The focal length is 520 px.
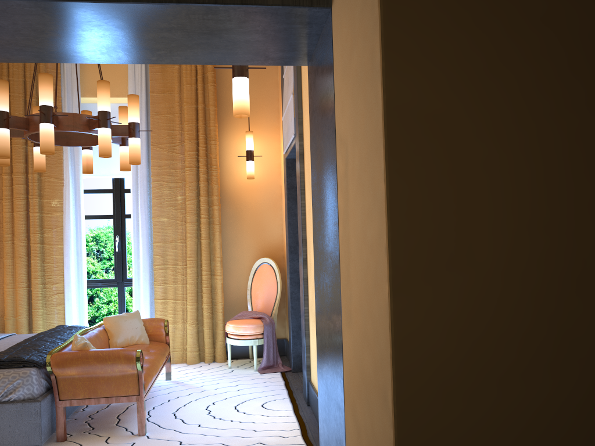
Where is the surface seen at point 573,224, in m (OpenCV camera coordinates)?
(0.68, -0.02, 1.27)

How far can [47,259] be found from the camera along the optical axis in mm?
5538

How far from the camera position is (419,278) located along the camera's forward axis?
3.99 feet

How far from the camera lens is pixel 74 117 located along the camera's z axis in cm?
365

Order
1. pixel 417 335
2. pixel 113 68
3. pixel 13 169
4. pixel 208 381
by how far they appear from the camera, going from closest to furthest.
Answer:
pixel 417 335
pixel 208 381
pixel 13 169
pixel 113 68

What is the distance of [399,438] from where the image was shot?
1.20 meters

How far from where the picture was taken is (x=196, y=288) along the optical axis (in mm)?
5657

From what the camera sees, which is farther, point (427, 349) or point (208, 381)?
point (208, 381)

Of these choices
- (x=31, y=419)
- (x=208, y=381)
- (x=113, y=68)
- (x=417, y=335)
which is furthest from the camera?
(x=113, y=68)

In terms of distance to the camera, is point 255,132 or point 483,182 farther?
point 255,132

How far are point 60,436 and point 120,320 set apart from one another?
1.38m

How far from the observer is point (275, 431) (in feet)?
11.7

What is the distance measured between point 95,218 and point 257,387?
286 centimetres

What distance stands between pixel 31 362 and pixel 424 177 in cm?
322

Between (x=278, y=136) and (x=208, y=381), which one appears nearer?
(x=208, y=381)

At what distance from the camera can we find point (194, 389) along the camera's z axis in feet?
15.2

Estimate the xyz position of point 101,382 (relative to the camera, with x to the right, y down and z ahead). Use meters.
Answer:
(-1.34, 1.02, 3.51)

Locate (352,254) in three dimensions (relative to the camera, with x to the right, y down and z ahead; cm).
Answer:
(17, 6, 157)

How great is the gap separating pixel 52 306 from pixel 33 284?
30 centimetres

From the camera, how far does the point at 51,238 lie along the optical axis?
5.54 m

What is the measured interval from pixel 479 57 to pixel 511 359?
73 centimetres

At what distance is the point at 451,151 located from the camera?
123cm

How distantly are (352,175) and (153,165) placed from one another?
4543mm
